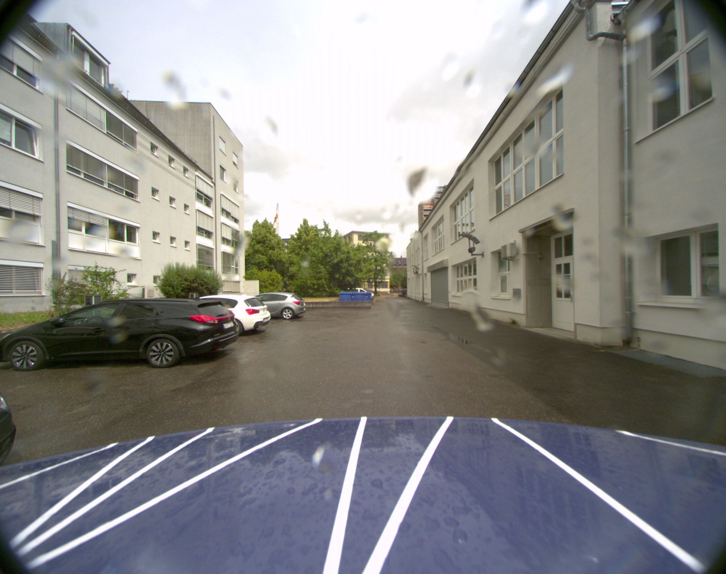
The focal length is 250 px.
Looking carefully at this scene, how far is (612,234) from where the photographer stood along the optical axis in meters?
5.91

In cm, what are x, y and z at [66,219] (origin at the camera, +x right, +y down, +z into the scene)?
(-1428, -336, 1221)

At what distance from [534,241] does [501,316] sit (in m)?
3.47

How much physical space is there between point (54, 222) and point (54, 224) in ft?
0.24

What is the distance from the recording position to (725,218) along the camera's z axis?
13.9 ft

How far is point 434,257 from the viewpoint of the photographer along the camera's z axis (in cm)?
2397

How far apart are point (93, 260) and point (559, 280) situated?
21534mm

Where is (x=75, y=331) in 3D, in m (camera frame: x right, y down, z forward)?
(-6.27, 0.91, 5.53)

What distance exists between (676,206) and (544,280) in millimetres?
4170

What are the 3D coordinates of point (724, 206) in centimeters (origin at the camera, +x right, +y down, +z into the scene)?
(598, -137, 423)

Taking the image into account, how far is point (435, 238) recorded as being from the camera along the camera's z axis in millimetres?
24754

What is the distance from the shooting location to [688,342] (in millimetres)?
4769

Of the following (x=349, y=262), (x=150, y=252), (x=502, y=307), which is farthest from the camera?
(x=349, y=262)

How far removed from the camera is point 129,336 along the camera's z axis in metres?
5.25

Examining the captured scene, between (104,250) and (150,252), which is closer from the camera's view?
(104,250)

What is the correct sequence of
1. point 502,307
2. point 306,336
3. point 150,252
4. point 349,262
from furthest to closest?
point 349,262, point 150,252, point 502,307, point 306,336

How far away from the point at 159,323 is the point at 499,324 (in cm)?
1174

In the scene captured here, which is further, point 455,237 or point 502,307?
point 455,237

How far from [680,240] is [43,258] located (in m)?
21.2

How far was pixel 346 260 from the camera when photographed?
1107 inches

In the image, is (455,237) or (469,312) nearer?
(469,312)

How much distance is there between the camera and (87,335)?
512 cm

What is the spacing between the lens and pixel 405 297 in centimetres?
4617
